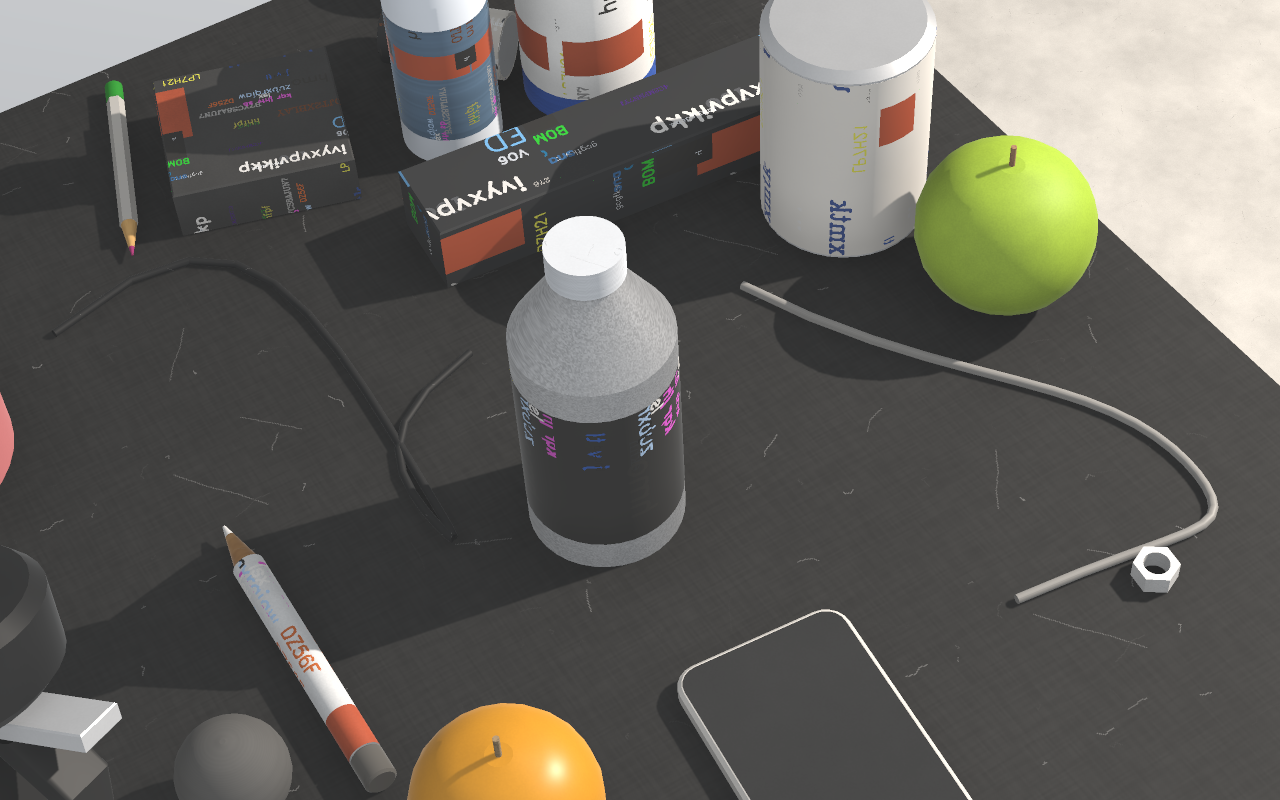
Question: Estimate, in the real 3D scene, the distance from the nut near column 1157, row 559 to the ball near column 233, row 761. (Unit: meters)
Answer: 0.365 m

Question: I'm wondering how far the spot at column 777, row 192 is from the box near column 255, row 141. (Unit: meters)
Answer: 0.241 m

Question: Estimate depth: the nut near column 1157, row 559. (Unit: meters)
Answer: 0.908 m

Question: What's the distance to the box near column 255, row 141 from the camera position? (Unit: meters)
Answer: 1.055 m

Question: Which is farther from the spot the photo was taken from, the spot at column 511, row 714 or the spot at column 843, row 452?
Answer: The spot at column 843, row 452

